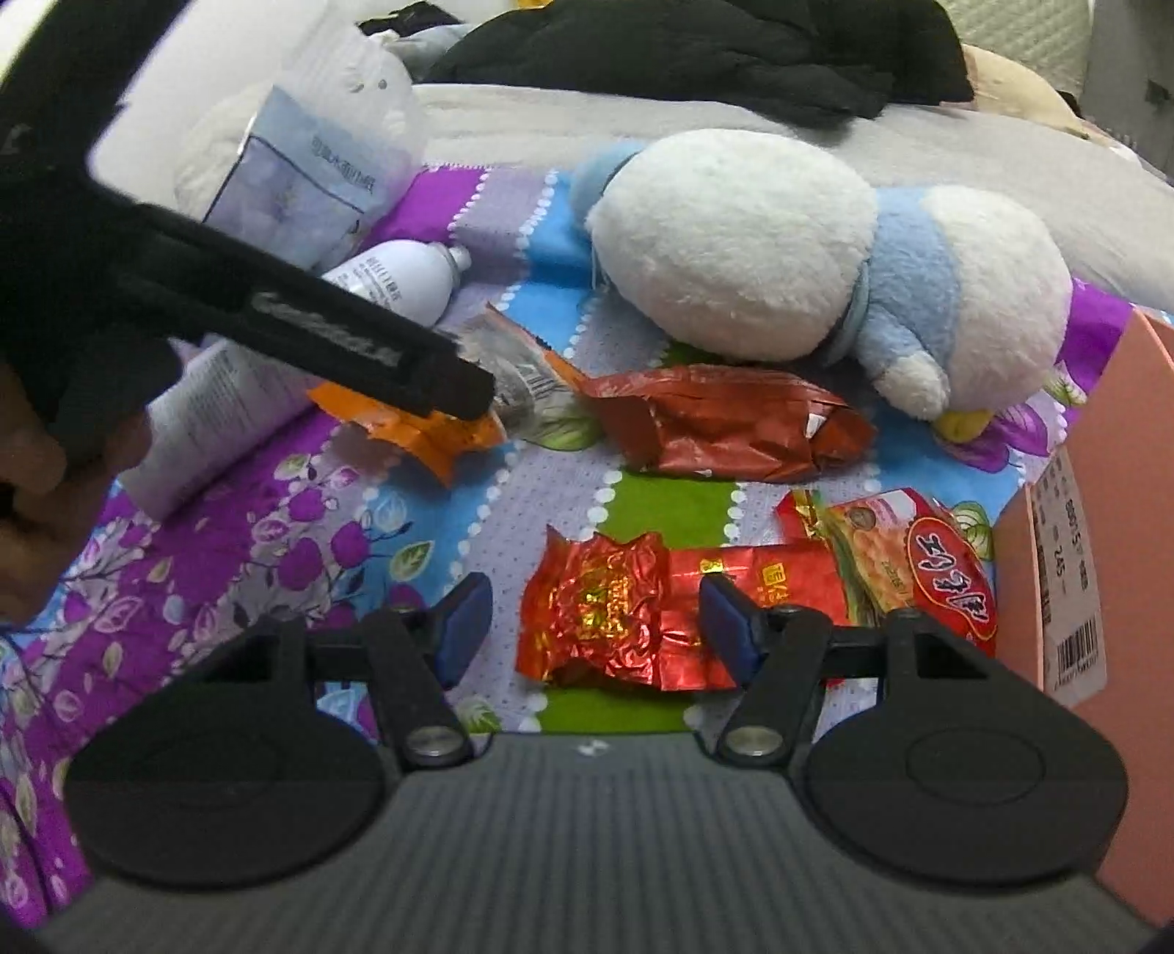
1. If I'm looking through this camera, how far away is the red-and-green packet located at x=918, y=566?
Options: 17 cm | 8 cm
17 cm
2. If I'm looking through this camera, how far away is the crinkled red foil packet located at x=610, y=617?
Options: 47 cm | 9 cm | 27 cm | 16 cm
16 cm
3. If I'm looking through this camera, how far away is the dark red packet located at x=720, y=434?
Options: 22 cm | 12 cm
22 cm
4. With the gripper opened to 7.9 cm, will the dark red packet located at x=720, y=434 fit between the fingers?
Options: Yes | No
Yes
